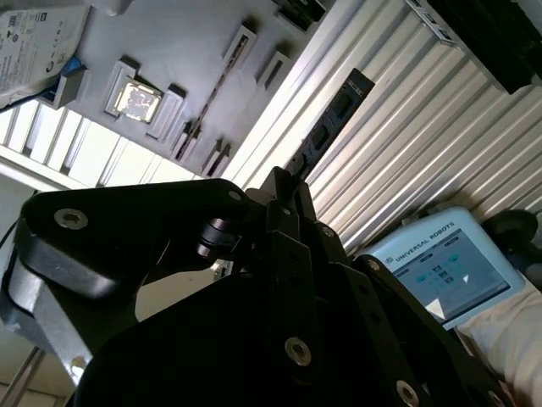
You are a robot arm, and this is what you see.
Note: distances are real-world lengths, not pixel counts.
If I drew a straight line from the spot at pixel (340, 228) to the spot at pixel (84, 260), how long would it be? Tell me briefly. Looks like 387 mm.
Is the spot at pixel (434, 131) or is the spot at pixel (340, 228) the farther one from the camera? Tell me briefly. Farther: the spot at pixel (340, 228)
Are the camera and the spot at pixel (84, 260) separated by more than 100 mm? no
How do the spot at pixel (365, 167) and the spot at pixel (53, 197) compare, which is closer to the camera? Tell me briefly. The spot at pixel (53, 197) is in front.
Which of the spot at pixel (66, 28) or the spot at pixel (225, 100) is the shorter distance from the camera? Tell me briefly. The closer one is the spot at pixel (66, 28).
how far between the spot at pixel (66, 28) and the spot at pixel (225, 100)
Tell me briefly. Looks like 139 mm.
